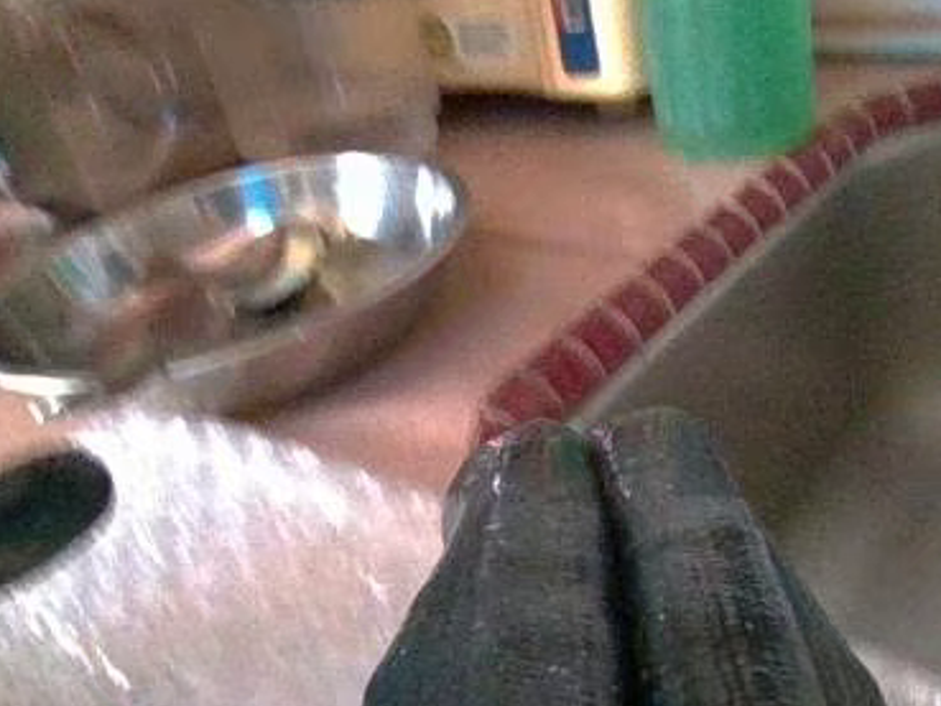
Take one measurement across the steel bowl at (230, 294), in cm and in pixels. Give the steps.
Physical span ≈ 14.8 cm
Endpoints: (0, 384), (468, 202)
Span in the image = sqrt((468 - 0)^2 + (384 - 202)^2) = 502 px
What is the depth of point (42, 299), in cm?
35.7
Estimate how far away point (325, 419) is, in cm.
28.8
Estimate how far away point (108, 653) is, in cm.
19.4
